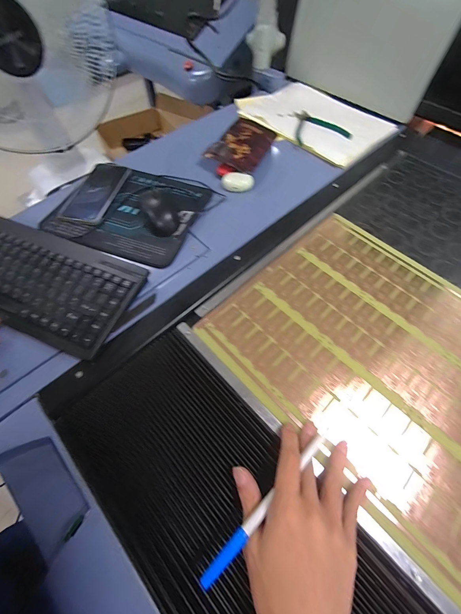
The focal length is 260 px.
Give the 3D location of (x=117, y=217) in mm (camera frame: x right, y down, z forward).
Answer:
(-204, -161, 462)

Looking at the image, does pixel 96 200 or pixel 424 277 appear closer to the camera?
pixel 424 277

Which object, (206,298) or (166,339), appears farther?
(206,298)

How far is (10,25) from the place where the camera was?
0.509 m

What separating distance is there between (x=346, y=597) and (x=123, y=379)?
11.24 inches

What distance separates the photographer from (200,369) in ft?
1.071

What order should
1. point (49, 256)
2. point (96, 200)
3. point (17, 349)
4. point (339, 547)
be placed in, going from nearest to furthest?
1. point (339, 547)
2. point (17, 349)
3. point (49, 256)
4. point (96, 200)

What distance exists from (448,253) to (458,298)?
0.311ft

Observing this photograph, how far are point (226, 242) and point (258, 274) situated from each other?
3.34 inches

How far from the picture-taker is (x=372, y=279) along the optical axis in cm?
40.2

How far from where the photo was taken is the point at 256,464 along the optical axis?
27.8 centimetres

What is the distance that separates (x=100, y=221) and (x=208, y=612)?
521 mm

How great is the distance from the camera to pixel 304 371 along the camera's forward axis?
33.1 cm

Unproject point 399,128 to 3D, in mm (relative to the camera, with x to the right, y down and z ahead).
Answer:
(398, -422, 605)

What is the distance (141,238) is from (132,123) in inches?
33.39

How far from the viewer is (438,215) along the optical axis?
47.5 centimetres

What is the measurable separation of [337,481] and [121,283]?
350 millimetres

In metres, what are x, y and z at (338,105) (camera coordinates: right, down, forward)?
(0.270, -0.505, 0.643)

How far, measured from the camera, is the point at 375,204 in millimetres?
479

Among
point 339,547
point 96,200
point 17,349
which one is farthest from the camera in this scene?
point 96,200

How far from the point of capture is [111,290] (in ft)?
1.161

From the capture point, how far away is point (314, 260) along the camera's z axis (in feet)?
1.367

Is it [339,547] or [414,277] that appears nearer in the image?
[339,547]
